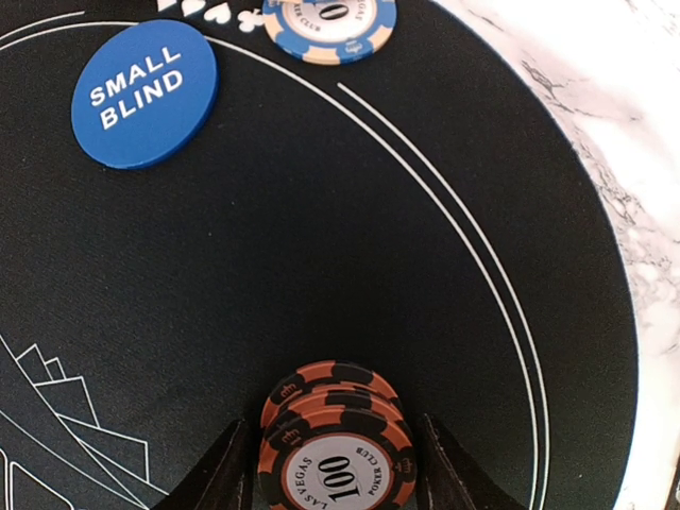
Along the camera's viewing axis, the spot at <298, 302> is 9.5 cm out.
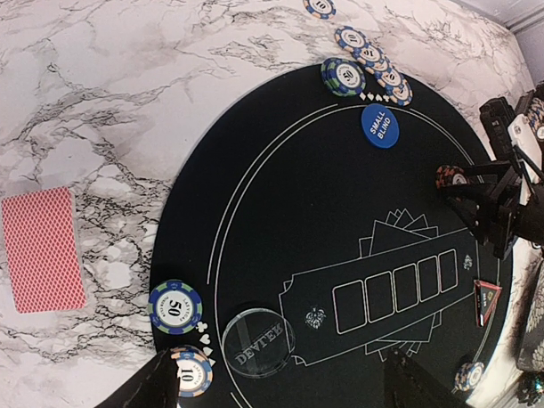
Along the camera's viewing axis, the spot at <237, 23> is 25.9 cm out.
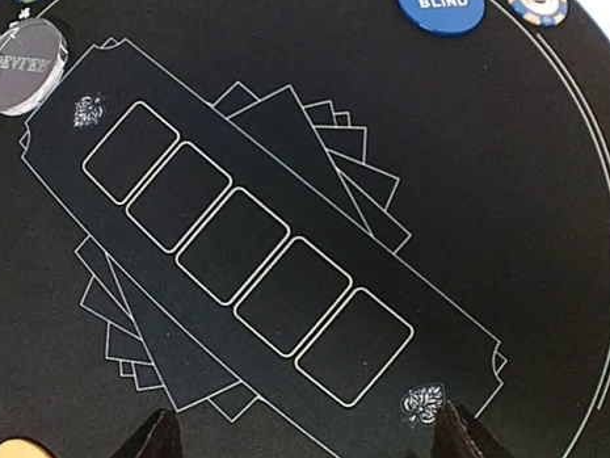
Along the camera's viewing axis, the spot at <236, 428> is 19.0 cm out.
